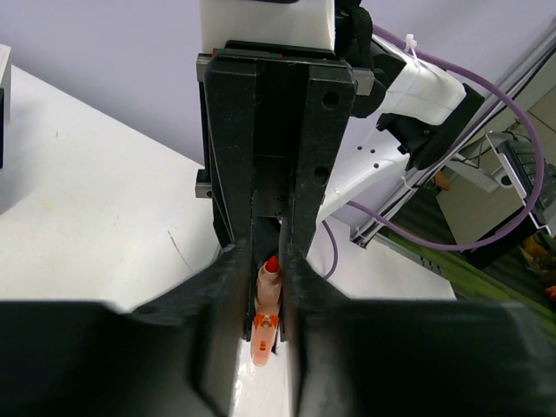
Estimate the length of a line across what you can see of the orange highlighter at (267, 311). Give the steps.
Actual size ≈ 1.0 cm
Endpoints: (255, 310), (278, 312)
Size in the image = √((278 - 255)² + (312 - 310)²) = 23 px
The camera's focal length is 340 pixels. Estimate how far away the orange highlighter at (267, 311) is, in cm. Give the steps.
Depth = focal length × actual size / size in the image = 340 × 1.0 / 23 = 14.8 cm
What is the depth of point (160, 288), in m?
0.479
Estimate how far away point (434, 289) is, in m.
0.846
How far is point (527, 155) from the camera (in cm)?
58.8
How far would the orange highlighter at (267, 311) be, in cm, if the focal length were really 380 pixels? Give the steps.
Depth = focal length × actual size / size in the image = 380 × 1.0 / 23 = 16.5 cm
